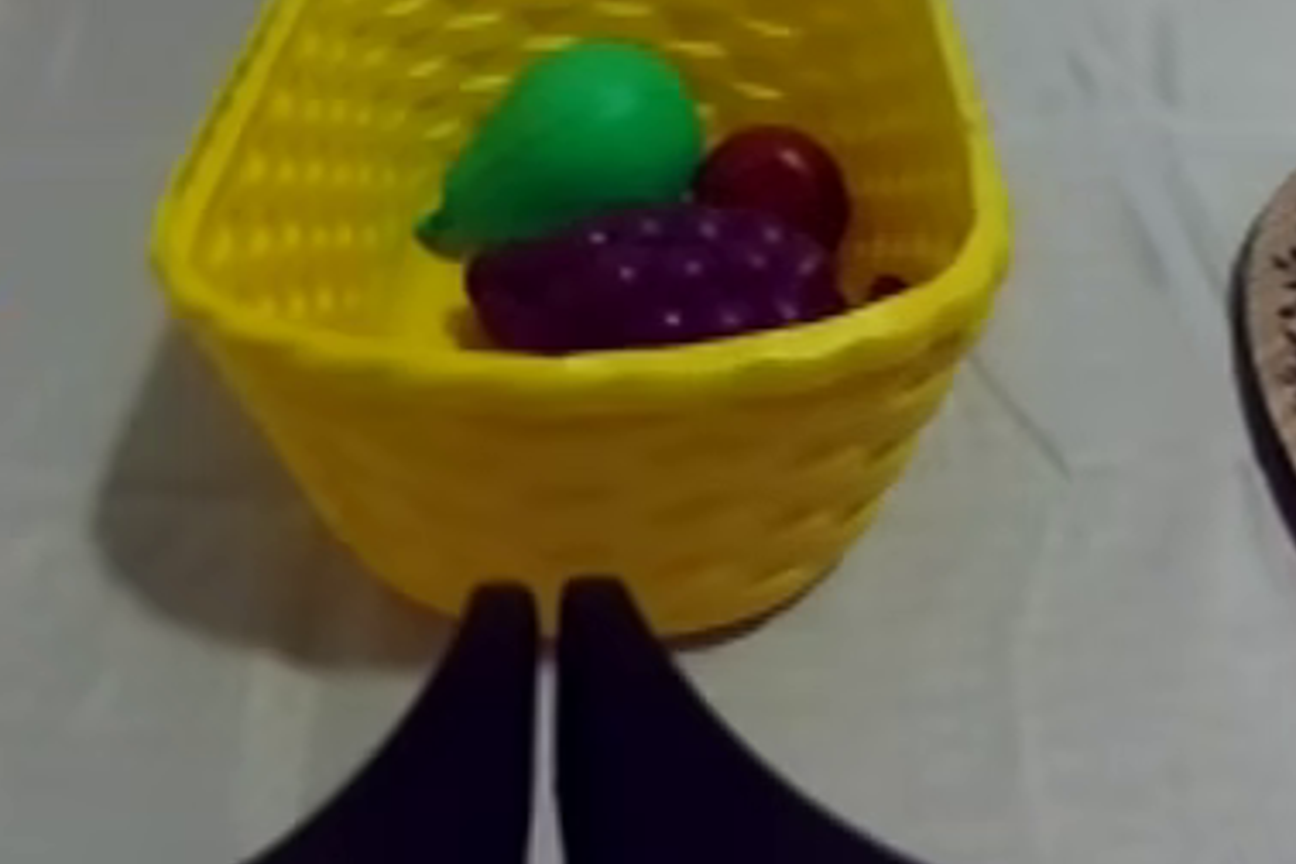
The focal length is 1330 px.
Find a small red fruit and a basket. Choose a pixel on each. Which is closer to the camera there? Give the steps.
Small red fruit: at (766, 173), depth ≈ 38.0 cm
Basket: at (677, 468), depth ≈ 25.5 cm
Comparison: 25.5 < 38.0
Closer to the camera: basket
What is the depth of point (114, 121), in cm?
52.1
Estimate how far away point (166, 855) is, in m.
0.281
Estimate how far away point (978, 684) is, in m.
0.298
